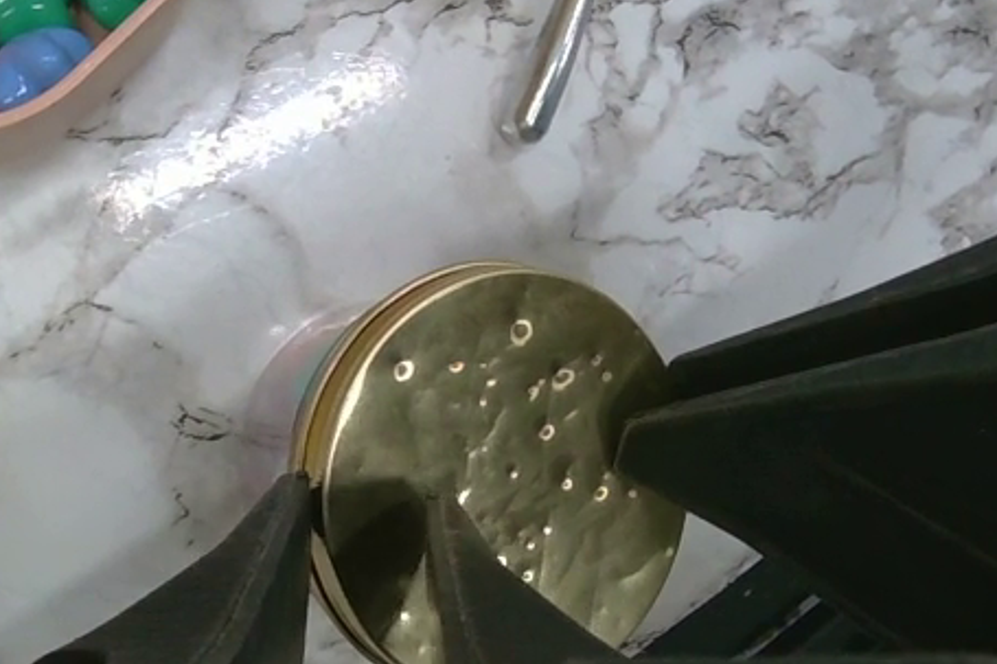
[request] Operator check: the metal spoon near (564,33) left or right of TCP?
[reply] Right
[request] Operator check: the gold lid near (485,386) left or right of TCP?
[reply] Right
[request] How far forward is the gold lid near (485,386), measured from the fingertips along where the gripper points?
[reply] About 2.3 cm
